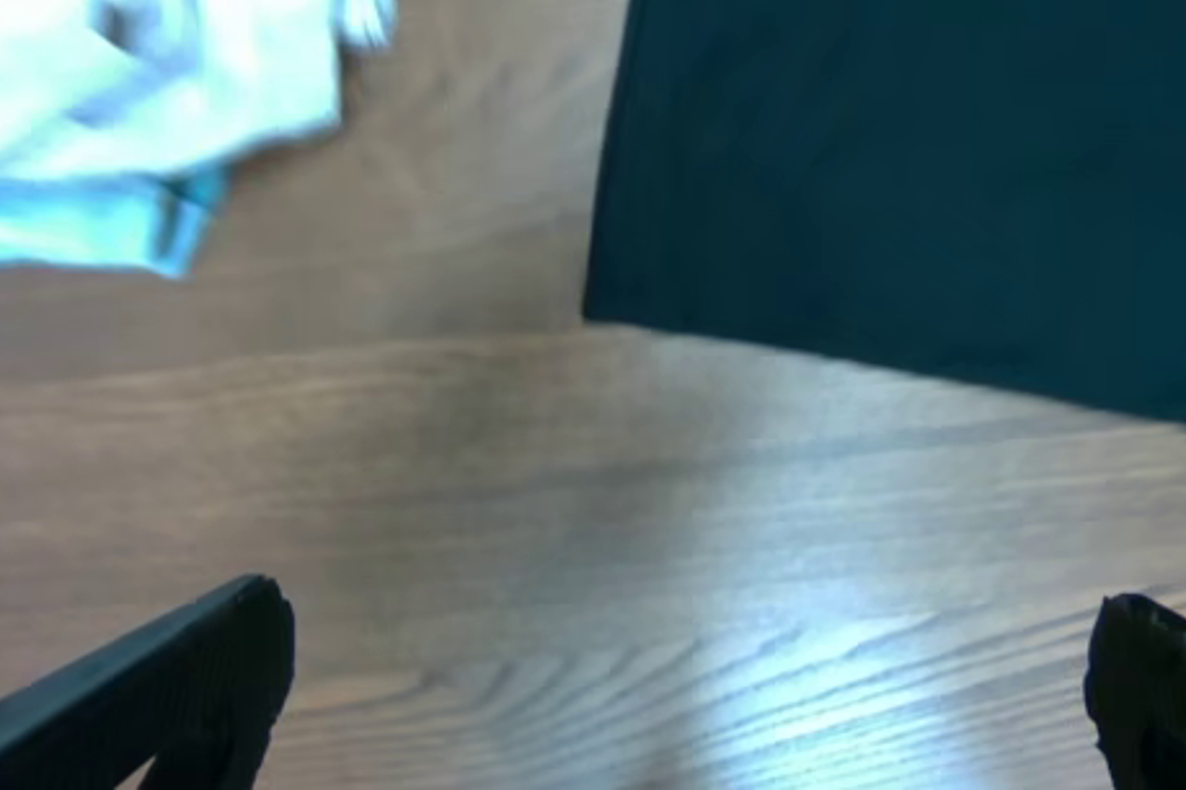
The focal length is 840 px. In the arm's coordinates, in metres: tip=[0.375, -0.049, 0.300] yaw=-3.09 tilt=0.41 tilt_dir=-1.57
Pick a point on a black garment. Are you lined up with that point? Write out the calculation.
Black garment: at (1063, 140)
Where the gripper would land: (678, 367)
Offset right in the image ≈ 0.179 m
Offset up in the image ≈ 0.110 m
Image right, in the arm's axes = (cos(yaw), sin(yaw)) = (cos(-3.09), sin(-3.09)) = (-0.999, -0.052)
Image up, in the arm's axes = (-sin(yaw), cos(yaw)) = (0.052, -0.999)
Move = offset right * image right + offset up * image up = 0.179 * (-0.999, -0.052) + 0.110 * (0.052, -0.999) = (-0.173, -0.119) m
Goal = tip + move = (0.375, -0.049) + (-0.173, -0.119) = (0.202, -0.168) m
Length of the move = sqrt((-0.173)^2 + (-0.119)^2) = 0.210 m
Lined up (within 0.02 m)? 0.210 >= 0.02, so no
